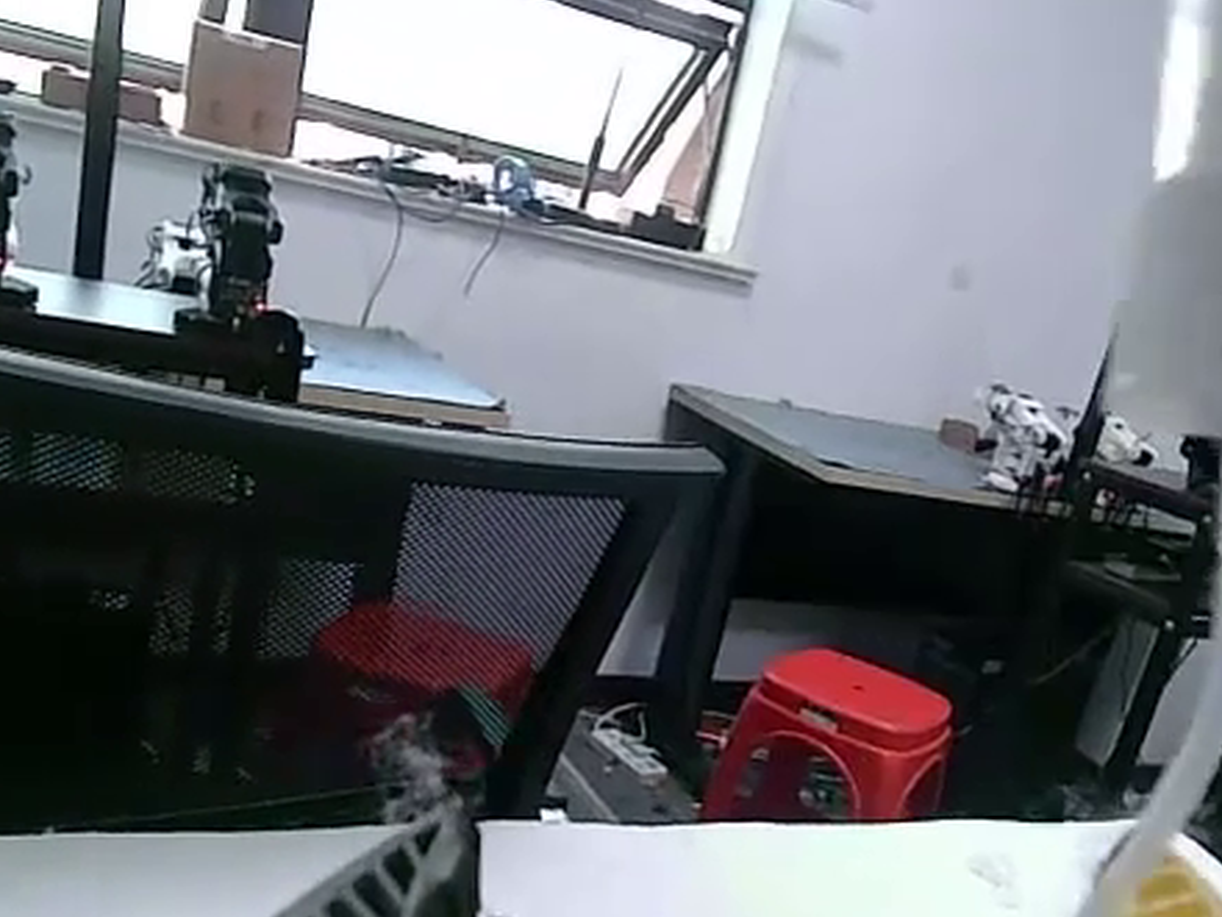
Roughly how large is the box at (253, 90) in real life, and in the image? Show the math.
True size ≈ 15.7 cm
Edges: (187, 78), (299, 100)
Size in the image = √((299 − 187)² + (100 − 78)²) = 114 px
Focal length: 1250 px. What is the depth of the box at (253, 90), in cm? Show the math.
Depth = focal length × true size / size in the image = 1250 × 15.7 / 114 = 172.1 cm
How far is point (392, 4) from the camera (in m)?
1.994
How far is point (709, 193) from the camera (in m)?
2.294
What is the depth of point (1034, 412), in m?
2.149
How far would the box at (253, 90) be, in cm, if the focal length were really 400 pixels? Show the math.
Depth = focal length × true size / size in the image = 400 × 15.7 / 114 = 55.1 cm
